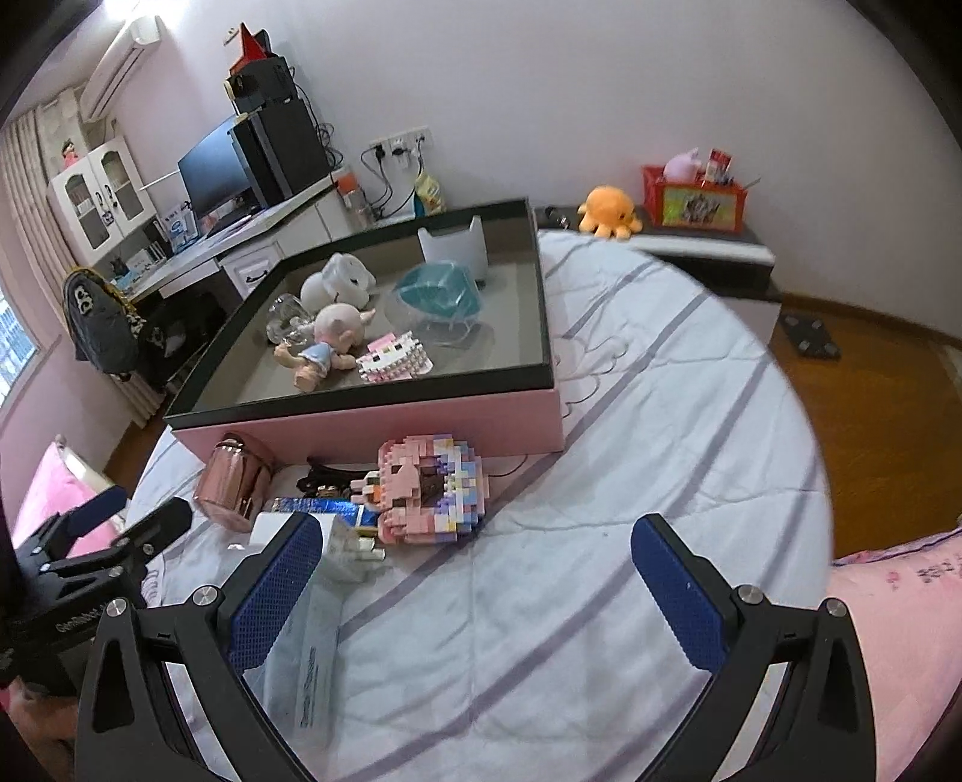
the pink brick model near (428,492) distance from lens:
0.17 m.
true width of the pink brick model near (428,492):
0.07 m.
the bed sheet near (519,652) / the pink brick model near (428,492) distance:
0.08 m.
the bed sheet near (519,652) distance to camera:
0.13 m.
